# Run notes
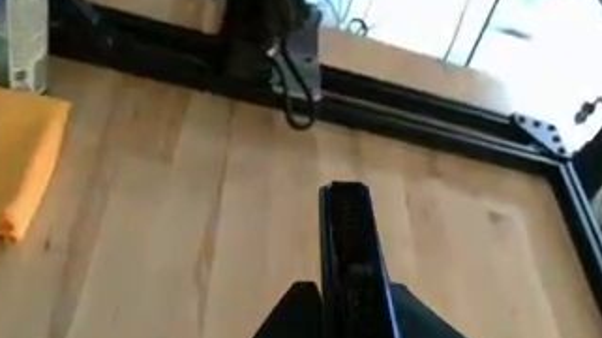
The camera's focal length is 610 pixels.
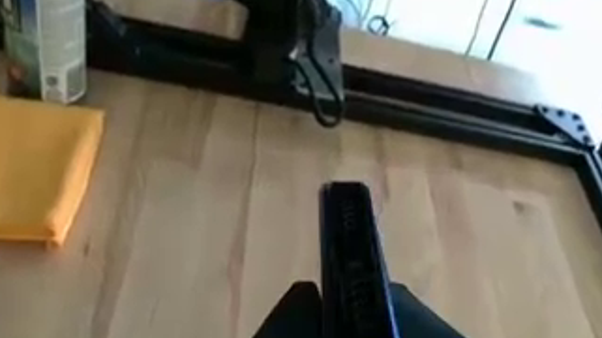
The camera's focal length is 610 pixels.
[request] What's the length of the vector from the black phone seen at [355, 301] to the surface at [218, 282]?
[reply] 38.8 centimeters.
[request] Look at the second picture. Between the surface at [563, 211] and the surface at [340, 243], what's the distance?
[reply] 59.3 centimeters.
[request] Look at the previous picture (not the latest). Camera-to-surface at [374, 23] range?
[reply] 258.7 centimeters.
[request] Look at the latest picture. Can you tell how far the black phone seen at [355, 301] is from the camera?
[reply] 8.8 centimeters.
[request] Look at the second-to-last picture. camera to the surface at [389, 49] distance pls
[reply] 77.5 centimeters.
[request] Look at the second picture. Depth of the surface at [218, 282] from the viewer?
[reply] 46.3 centimeters.
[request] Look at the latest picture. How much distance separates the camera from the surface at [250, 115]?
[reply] 61.4 centimeters.
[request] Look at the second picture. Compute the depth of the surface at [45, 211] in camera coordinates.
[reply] 43.9 centimeters.
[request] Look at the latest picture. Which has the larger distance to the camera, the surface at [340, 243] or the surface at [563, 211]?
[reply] The surface at [563, 211].
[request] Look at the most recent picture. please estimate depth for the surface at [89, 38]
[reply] 59.3 centimeters.
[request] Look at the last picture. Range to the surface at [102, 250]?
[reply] 45.7 centimeters.
